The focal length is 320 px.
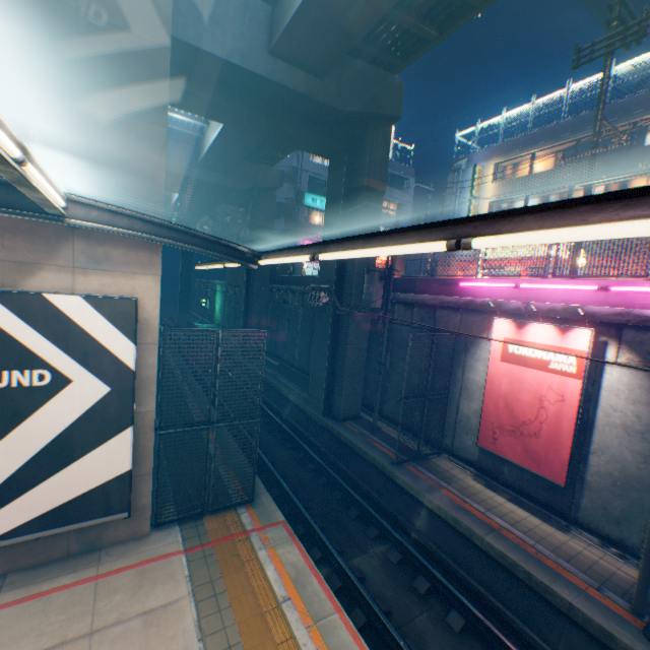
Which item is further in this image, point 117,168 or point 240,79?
point 240,79

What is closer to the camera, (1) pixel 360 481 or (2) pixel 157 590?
(2) pixel 157 590

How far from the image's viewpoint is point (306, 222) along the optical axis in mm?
33125

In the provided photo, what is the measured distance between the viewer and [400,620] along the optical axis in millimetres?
7406

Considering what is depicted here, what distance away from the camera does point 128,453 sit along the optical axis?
6.36 m

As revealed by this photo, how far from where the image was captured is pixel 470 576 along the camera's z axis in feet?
27.8

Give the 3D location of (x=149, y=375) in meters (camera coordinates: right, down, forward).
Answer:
(-3.86, 1.11, 7.15)

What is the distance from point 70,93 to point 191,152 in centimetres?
1874

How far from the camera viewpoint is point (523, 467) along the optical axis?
385 inches

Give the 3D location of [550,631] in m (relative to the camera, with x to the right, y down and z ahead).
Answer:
(4.91, 6.65, 7.06)

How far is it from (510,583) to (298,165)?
108 feet

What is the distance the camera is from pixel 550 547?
8.39 metres

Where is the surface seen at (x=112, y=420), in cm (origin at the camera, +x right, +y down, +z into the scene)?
(-402, 181, 614)

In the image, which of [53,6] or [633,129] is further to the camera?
[633,129]

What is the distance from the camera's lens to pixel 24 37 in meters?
5.50

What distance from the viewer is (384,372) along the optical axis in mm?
16125

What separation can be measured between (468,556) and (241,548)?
20.0 ft

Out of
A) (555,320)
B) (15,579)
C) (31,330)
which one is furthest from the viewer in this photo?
(555,320)

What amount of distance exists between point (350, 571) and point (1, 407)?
8157mm

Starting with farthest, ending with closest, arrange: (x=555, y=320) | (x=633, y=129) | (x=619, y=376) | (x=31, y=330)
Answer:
(x=633, y=129)
(x=555, y=320)
(x=619, y=376)
(x=31, y=330)

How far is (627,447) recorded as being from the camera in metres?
8.29

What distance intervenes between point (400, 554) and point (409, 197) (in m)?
38.4

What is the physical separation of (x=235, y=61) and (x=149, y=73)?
5.44 metres
